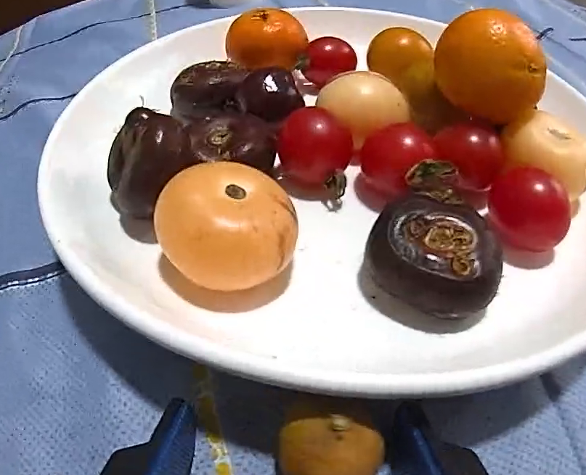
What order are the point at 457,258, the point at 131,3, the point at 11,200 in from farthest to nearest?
the point at 131,3
the point at 11,200
the point at 457,258

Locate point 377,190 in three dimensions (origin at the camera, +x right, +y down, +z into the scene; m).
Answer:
(0.033, -0.019, 0.174)

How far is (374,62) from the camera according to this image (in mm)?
211

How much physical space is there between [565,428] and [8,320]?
0.662 ft

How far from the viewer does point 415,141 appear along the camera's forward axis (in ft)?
0.508

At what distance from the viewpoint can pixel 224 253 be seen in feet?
0.402

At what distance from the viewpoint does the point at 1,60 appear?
14.03 inches

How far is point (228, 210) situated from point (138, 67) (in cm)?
13.4

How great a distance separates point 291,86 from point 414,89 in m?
0.055

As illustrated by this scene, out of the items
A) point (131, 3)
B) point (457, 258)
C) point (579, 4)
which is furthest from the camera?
point (579, 4)

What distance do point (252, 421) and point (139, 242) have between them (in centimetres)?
7.4

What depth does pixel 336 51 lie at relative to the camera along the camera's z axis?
220 millimetres

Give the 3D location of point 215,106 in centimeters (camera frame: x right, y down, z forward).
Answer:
(-3.6, -6.2, 20.2)

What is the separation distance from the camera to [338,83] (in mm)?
178

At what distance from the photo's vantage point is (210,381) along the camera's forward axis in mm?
128

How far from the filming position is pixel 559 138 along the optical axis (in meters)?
0.152

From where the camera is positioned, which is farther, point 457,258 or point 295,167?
point 295,167

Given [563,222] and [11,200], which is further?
[11,200]

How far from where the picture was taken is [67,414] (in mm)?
120

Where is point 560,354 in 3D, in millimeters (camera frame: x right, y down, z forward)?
(65, 26, 92)

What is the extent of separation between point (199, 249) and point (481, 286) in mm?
81

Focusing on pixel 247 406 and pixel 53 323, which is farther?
pixel 53 323

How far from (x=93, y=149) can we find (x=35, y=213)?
0.158 ft
